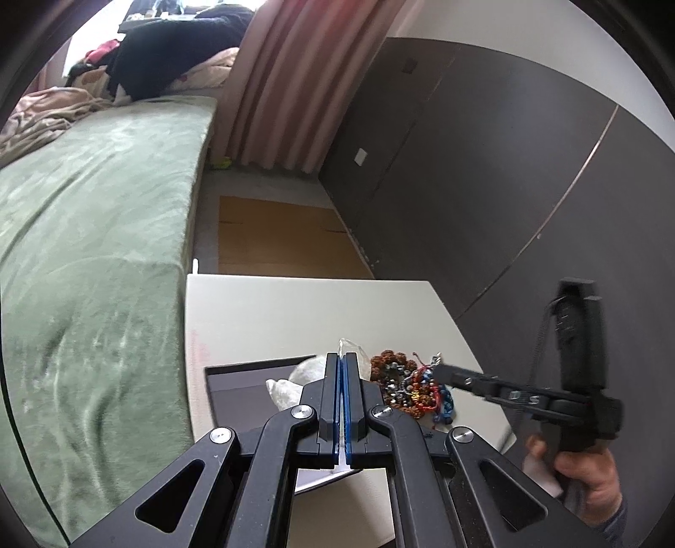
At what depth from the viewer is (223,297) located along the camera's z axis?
0.997 ft

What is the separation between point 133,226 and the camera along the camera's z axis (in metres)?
0.306

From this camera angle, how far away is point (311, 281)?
1.276 feet

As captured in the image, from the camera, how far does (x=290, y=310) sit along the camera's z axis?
0.337m

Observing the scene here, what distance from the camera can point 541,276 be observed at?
573 mm

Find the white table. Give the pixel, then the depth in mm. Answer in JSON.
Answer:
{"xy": [295, 312], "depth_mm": 337}

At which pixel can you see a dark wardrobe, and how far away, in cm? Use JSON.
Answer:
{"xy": [485, 168], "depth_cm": 70.8}

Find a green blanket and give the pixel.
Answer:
(84, 252)

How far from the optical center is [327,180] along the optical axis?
1.642 metres

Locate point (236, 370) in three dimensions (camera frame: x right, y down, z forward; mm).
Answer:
(-87, 65, 200)

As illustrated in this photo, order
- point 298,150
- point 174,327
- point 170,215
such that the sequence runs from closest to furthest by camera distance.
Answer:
point 174,327 → point 170,215 → point 298,150

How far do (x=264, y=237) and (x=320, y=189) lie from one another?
0.757 meters

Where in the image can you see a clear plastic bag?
(295, 379)

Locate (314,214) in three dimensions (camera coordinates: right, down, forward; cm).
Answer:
(-14.4, -43.9, 141.0)

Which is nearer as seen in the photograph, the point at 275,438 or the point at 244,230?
the point at 275,438

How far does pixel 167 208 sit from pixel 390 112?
3.969 ft

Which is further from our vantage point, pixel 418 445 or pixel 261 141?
pixel 261 141

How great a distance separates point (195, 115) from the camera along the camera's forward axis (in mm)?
756

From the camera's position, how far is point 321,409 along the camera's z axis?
81mm

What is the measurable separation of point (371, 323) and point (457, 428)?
0.312 metres

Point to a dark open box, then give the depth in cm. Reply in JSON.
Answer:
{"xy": [245, 392], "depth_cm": 20.6}

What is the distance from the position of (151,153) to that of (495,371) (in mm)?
1177
